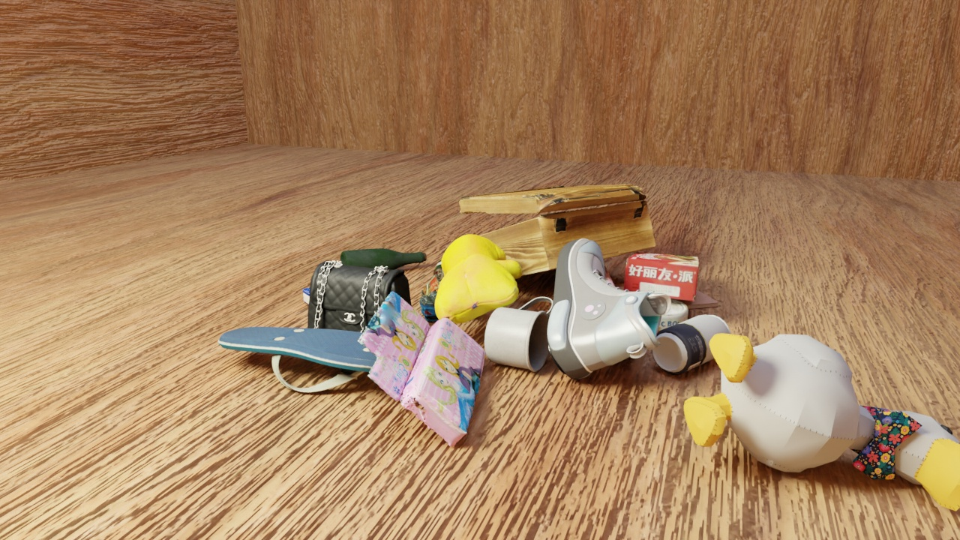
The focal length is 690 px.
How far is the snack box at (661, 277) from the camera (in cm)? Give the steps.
Edge pixels: (624, 273), (698, 279)
Actual size: about 12.8 cm
Apparent size = sqrt((698 - 624)^2 + (279 - 273)^2) = 74 px
Depth = focal length * actual size / apparent size = 690 * 12.8 / 74 = 119.4 cm
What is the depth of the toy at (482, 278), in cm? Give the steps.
Edge pixels: (467, 234), (467, 322)
Actual size: about 13.5 cm
Apparent size = 322 - 234 = 88 px
Depth = focal length * actual size / apparent size = 690 * 13.5 / 88 = 105.9 cm
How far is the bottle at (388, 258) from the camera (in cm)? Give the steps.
Edge pixels: (340, 255), (425, 260)
Actual size: about 17.1 cm
Apparent size = sqrt((425 - 340)^2 + (260 - 255)^2) = 85 px
Depth = focal length * actual size / apparent size = 690 * 17.1 / 85 = 138.8 cm
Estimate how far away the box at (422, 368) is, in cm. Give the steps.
Edge pixels: (368, 323), (473, 409)
Actual size: about 16.9 cm
Apparent size = sqrt((473 - 368)^2 + (409 - 323)^2) = 136 px
Depth = focal length * actual size / apparent size = 690 * 16.9 / 136 = 85.7 cm
